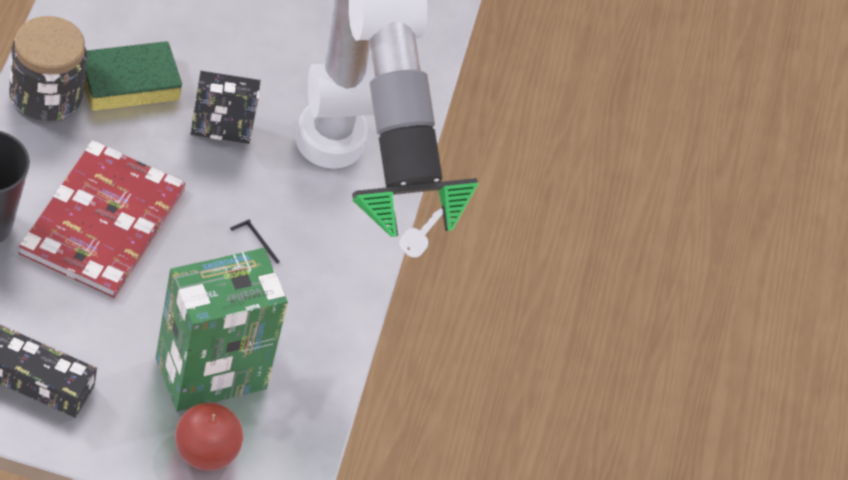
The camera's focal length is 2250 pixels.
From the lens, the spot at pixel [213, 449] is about 2.28 m away.
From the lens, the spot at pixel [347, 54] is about 2.48 m away.
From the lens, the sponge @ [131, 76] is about 2.58 m away.
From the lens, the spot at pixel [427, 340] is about 3.50 m away.
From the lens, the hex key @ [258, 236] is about 2.51 m away.
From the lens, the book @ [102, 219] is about 2.47 m away.
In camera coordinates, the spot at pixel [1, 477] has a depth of 3.22 m.
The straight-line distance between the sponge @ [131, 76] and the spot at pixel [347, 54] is 0.27 m.
